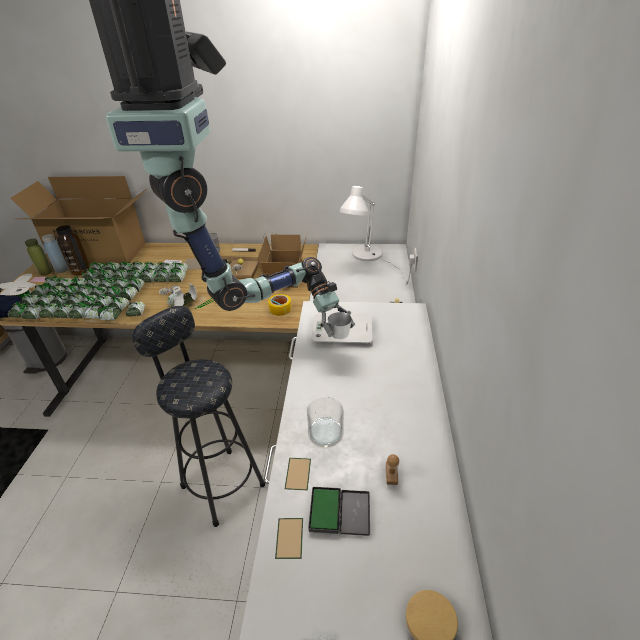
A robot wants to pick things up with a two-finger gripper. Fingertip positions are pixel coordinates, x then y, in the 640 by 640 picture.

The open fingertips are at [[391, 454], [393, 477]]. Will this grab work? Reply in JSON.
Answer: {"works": true}

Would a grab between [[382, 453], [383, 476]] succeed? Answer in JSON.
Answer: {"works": false, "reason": "slips"}

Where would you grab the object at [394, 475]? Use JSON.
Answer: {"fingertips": [[382, 464], [402, 466]]}

